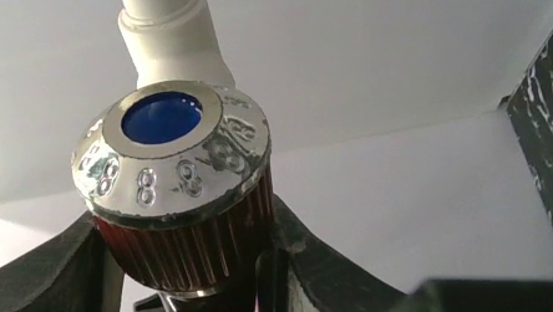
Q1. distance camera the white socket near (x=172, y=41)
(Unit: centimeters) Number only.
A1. 17.6

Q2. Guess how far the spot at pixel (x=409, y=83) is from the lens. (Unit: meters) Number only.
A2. 0.807

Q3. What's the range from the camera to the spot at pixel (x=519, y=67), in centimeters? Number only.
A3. 80.7

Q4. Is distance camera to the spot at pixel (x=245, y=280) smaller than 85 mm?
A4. no

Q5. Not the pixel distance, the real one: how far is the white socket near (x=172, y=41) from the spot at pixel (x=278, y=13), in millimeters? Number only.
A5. 456

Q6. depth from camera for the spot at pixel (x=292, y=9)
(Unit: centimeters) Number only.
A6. 61.1

